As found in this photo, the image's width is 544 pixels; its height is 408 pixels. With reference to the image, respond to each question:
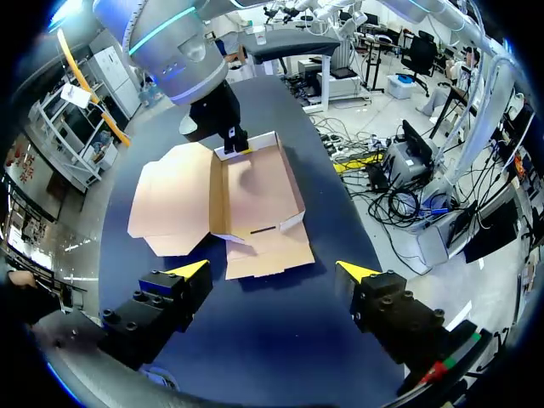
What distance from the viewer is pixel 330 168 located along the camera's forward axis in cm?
34.2

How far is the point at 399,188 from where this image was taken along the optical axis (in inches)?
36.37

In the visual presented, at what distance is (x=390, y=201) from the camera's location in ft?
3.035

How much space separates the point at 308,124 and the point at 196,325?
1.621 ft

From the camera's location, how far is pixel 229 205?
33.1 centimetres

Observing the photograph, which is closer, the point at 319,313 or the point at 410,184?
the point at 319,313

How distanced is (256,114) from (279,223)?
1.093 ft

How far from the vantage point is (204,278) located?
0.334 ft

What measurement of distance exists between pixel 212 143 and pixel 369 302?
465 mm

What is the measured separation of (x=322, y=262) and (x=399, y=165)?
0.960 metres

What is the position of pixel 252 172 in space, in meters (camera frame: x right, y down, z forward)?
(-0.042, -0.056, 0.362)

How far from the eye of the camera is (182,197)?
11.40 inches

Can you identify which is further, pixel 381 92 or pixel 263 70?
pixel 381 92

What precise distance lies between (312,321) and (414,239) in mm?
977

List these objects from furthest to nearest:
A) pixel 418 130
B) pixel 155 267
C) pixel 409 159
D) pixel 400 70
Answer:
pixel 400 70 → pixel 418 130 → pixel 409 159 → pixel 155 267

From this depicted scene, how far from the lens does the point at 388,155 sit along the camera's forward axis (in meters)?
0.961

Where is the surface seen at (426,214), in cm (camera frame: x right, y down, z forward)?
(92.7, 9.3, 79.5)

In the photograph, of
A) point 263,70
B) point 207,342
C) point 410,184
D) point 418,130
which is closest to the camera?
point 207,342

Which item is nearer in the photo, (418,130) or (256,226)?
(256,226)

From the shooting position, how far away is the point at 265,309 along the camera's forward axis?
0.236m

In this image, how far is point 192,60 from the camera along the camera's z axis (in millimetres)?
135

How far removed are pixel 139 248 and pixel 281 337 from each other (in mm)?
349

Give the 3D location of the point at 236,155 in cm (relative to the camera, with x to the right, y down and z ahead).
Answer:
(-8.3, -9.8, 39.2)
